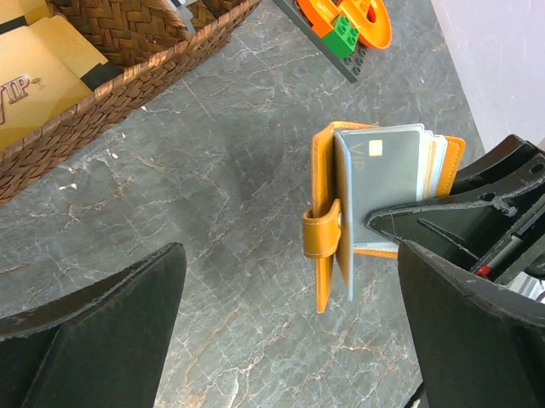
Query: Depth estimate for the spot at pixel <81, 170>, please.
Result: Roughly 22.5 centimeters.
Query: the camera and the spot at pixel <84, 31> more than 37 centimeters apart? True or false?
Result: False.
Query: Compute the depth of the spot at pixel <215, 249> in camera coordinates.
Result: Roughly 26.8 centimeters.
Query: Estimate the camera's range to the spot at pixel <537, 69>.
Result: Roughly 57.2 centimeters.
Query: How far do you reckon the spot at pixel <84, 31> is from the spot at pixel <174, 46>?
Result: Roughly 8.8 centimeters.
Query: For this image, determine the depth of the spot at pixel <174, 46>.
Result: Roughly 19.1 centimeters.
